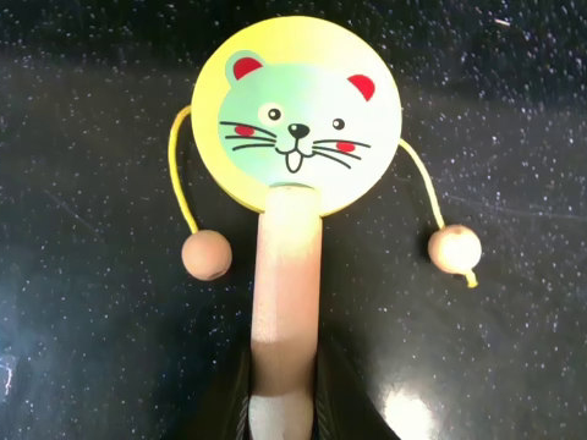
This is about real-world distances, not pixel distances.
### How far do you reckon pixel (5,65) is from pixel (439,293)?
0.128 m

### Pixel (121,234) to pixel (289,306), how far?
0.048 m

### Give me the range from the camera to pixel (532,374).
0.104 m

